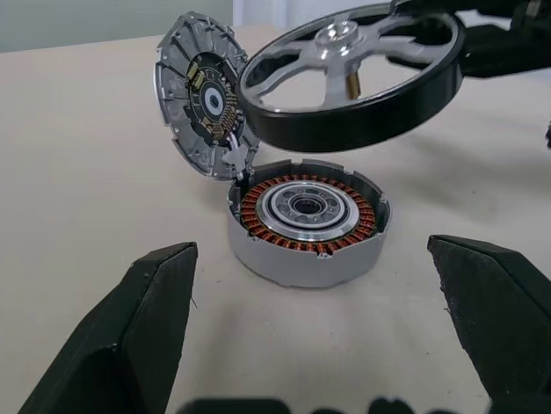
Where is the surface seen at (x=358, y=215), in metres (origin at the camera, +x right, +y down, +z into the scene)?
(0.041, 0.004, 0.170)

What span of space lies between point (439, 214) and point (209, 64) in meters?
0.160

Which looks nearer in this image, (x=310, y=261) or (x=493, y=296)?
(x=493, y=296)

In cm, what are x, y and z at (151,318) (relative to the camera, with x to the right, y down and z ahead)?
(-2.5, 2.3, 7.0)

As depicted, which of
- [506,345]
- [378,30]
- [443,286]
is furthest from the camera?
[378,30]

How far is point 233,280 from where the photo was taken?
0.538ft

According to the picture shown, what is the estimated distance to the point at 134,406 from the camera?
0.064 metres

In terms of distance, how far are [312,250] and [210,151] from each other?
0.076 meters

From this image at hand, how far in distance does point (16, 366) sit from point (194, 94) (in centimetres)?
13.8

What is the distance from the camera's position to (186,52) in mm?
172

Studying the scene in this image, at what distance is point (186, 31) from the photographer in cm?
17.1

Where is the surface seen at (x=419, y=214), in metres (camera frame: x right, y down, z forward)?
(0.088, 0.005, 0.211)

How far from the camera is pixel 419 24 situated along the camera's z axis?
13.3cm

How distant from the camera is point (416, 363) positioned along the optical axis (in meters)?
0.132

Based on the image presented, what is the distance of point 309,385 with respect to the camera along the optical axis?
0.411ft

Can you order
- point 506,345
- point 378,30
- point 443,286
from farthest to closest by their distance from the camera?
1. point 378,30
2. point 443,286
3. point 506,345

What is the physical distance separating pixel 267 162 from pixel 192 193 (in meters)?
0.062

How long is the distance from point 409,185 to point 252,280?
0.132 m

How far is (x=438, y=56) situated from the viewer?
11.6 cm

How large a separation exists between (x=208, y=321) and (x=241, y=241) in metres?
0.039

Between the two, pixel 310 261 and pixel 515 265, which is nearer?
pixel 515 265

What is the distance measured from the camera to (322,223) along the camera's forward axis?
16.5 centimetres

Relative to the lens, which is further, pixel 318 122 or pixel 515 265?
pixel 318 122
